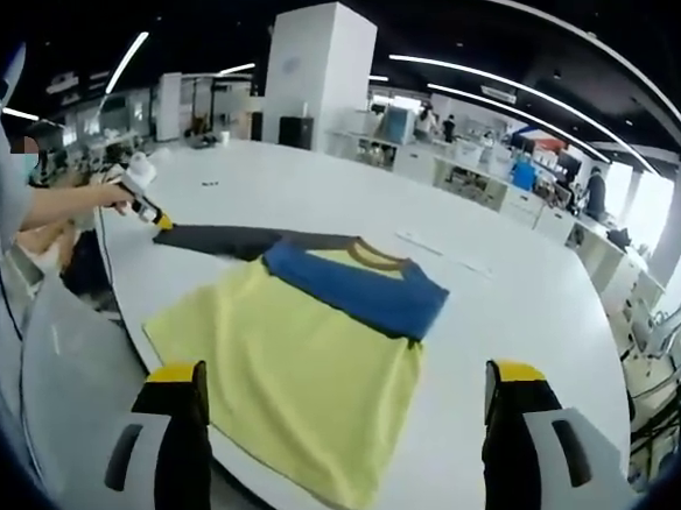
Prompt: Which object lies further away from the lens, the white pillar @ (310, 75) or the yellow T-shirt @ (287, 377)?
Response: The white pillar is further away.

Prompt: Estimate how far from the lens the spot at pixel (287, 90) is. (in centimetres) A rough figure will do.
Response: I'd say 265 cm.

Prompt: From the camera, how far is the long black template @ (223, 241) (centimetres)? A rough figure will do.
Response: 49 cm, roughly.

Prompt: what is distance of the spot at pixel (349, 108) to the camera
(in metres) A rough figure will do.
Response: Looks like 2.93 m.

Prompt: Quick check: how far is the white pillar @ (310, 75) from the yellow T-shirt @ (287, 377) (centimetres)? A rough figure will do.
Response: Roughly 319 cm in a straight line.

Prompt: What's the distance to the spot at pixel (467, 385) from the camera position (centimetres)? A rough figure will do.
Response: Close to 27 cm.

